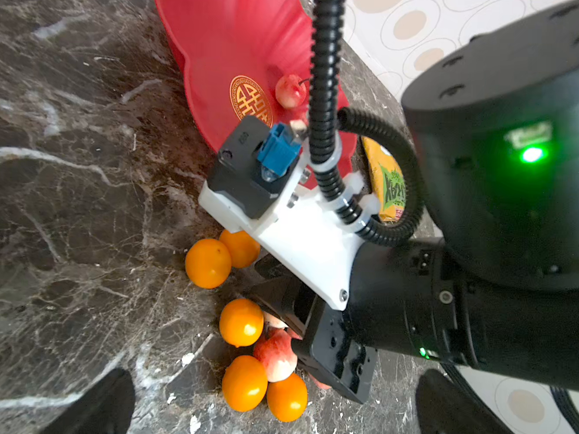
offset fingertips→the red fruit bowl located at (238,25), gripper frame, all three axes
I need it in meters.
Left by 0.036 meters, then up by 0.120 meters, then forward by 0.298 meters
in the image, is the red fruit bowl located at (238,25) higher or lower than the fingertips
Higher
